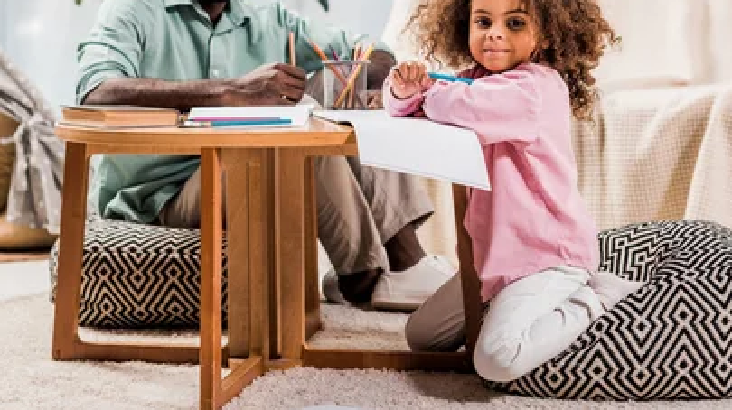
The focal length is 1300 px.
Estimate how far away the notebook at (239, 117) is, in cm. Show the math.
Edges: (186, 116), (310, 115)
Physical size ≈ 17.6 cm
Size in pixels = √((310 − 186)² + (116 − 115)²) = 124 px
Depth = focal length × physical size ÷ size in pixels = 1300 × 17.6 ÷ 124 = 184.5 cm
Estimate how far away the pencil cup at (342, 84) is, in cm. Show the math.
Edges: (345, 61), (345, 109)
Physical size ≈ 7.6 cm
Size in pixels = 109 − 61 = 48 px
Depth = focal length × physical size ÷ size in pixels = 1300 × 7.6 ÷ 48 = 205.8 cm
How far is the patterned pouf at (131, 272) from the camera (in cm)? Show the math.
Edges: (80, 272), (200, 271)
Physical size ≈ 21.7 cm
Size in pixels = √((200 − 80)² + (272 − 271)²) = 120 px
Depth = focal length × physical size ÷ size in pixels = 1300 × 21.7 ÷ 120 = 235.1 cm
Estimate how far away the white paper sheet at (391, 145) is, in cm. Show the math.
Edges: (313, 115), (483, 152)
Physical size ≈ 23.3 cm
Size in pixels = √((483 − 313)² + (152 − 115)²) = 174 px
Depth = focal length × physical size ÷ size in pixels = 1300 × 23.3 ÷ 174 = 174.1 cm
